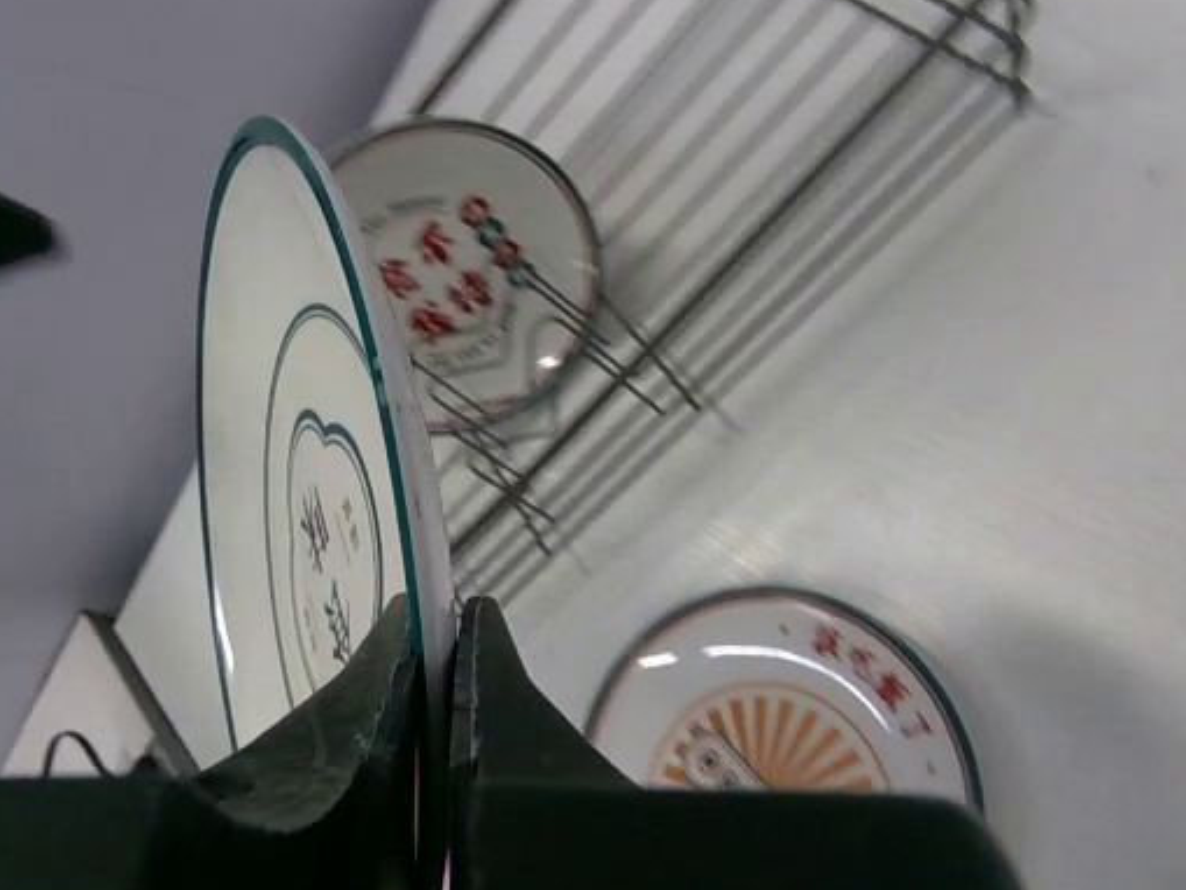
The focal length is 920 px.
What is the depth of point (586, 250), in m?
0.493
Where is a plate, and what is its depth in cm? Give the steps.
Pixel: (478, 231)
Edges: (435, 120), (535, 393)
Apparent size = sqrt((535 - 435)**2 + (393 - 120)**2) = 291 px
Physical size ~ 15.7 cm
Depth = focal length * physical size / apparent size = 920 * 15.7 / 291 = 49.6 cm
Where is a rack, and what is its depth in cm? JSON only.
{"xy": [753, 115], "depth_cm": 49.2}
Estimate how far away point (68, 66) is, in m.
0.669
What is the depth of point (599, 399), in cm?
50.9
